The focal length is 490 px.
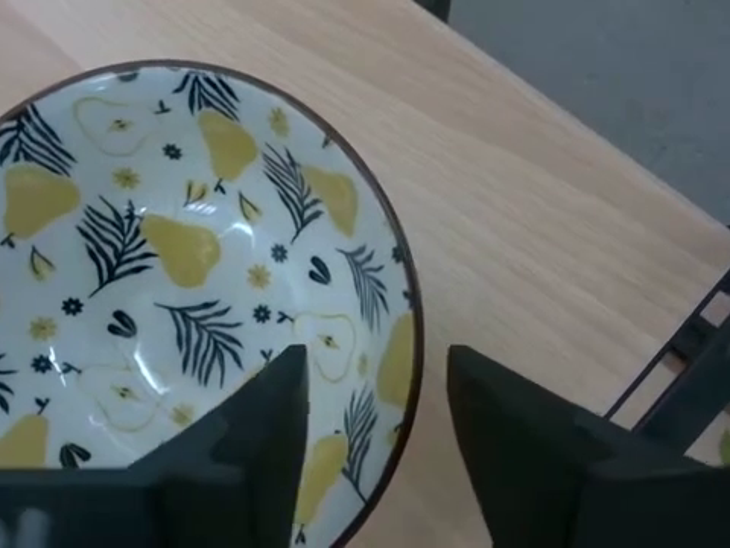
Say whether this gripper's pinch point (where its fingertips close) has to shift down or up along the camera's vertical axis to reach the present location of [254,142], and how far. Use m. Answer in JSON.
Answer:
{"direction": "up", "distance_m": 0.051}

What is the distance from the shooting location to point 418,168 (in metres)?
0.156

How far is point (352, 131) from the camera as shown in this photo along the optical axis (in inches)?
6.09

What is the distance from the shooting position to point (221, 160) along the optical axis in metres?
0.129

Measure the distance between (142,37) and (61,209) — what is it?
7.1 cm

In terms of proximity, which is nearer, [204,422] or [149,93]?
[204,422]

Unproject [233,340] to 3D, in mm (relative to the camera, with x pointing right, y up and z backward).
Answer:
(-39, -20, -145)

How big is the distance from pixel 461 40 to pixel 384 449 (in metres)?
0.129

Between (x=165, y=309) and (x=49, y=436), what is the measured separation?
0.147 feet

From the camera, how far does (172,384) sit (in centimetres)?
14.3

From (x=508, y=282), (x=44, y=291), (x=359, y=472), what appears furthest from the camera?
(x=508, y=282)

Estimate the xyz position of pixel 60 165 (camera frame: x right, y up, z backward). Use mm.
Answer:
(-77, 28, -119)

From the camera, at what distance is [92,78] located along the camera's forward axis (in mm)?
107

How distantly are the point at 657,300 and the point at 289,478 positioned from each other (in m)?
0.123

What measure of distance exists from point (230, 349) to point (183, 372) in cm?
1.6

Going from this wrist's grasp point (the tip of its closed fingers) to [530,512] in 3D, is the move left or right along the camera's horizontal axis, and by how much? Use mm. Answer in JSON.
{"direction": "right", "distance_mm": 21}

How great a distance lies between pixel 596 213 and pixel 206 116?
116mm

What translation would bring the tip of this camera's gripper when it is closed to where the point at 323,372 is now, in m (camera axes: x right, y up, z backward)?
(-0.014, -0.008, -0.024)

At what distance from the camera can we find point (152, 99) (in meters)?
0.114

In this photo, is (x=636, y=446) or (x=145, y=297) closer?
(x=636, y=446)

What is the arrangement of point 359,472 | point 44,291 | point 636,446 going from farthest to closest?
point 44,291
point 359,472
point 636,446

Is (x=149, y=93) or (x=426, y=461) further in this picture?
(x=426, y=461)

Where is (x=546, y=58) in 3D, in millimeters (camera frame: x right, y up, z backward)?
(418, 498, -1172)

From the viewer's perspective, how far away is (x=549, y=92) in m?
1.163

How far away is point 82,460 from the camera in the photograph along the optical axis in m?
0.126

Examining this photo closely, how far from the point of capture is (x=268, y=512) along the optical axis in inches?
2.64

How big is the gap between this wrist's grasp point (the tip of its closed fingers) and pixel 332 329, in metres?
0.027
